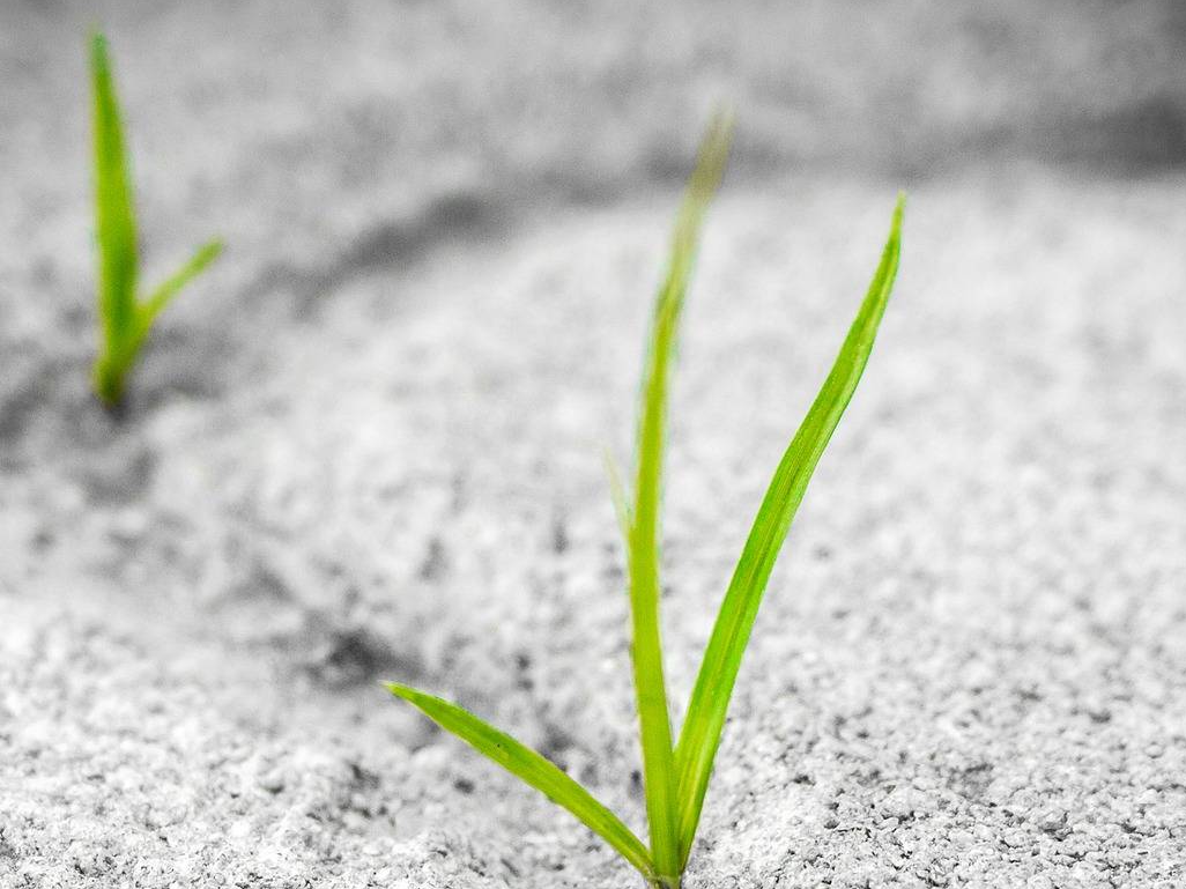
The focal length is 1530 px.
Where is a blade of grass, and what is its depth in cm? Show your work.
Location: (647, 499)
Edges: (660, 872), (720, 113)
Size in pixels = sqrt((720 - 660)**2 + (872 - 113)**2) = 761 px
True size ~ 5.3 cm
Distance = focal length * true size / size in pixels = 1530 * 5.3 / 761 = 10.7 cm
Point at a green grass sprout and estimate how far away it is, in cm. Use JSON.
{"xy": [739, 608], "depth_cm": 11.2}
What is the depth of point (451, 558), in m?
0.156
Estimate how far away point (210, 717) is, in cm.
14.3
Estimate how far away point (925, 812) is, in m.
0.131
